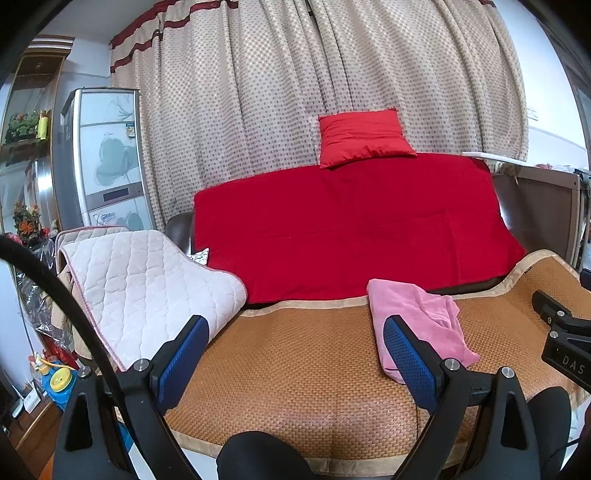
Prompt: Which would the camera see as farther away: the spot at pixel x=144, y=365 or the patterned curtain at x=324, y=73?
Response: patterned curtain at x=324, y=73

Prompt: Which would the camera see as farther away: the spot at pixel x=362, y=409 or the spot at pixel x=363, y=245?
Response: spot at pixel x=363, y=245

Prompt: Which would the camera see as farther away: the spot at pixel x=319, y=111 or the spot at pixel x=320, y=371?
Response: spot at pixel x=319, y=111

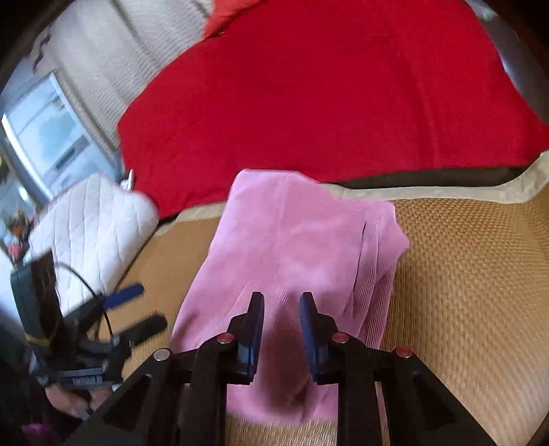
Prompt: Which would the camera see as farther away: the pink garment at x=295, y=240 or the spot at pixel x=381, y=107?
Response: spot at pixel x=381, y=107

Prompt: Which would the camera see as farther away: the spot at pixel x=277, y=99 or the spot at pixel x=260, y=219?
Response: spot at pixel x=277, y=99

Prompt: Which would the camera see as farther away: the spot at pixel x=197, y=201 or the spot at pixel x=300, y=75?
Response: spot at pixel x=197, y=201

